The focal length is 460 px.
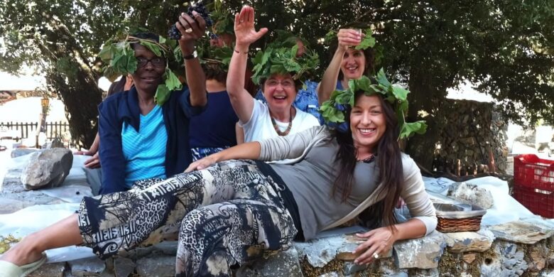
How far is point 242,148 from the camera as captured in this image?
2670 mm

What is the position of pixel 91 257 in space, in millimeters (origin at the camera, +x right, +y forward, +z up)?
(-948, 2336, -607)

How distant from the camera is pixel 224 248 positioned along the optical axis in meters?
2.03

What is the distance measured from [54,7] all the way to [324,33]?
343 cm

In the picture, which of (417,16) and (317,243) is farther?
(417,16)

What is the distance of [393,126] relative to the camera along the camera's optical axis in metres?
2.61

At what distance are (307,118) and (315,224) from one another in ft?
2.88

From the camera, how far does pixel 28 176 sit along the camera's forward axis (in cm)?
384

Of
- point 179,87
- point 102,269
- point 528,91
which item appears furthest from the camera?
point 528,91

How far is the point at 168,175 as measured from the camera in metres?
2.76

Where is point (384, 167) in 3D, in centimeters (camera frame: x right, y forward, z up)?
(58, 247, -16)

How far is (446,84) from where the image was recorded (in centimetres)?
691

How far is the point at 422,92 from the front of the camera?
6.74 metres

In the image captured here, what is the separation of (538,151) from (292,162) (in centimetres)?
1554

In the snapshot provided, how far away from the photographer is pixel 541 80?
7.32 metres

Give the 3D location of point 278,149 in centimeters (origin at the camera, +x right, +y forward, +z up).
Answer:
(1, 275, -7)

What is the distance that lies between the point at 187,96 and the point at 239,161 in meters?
0.54

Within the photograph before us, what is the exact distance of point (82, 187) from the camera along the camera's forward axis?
13.3 feet

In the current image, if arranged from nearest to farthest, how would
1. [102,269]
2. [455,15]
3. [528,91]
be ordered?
[102,269] → [455,15] → [528,91]

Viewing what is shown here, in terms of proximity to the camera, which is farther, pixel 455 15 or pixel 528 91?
pixel 528 91

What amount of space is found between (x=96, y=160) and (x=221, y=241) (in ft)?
6.69

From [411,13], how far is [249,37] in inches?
149

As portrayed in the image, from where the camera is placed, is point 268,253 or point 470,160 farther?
point 470,160
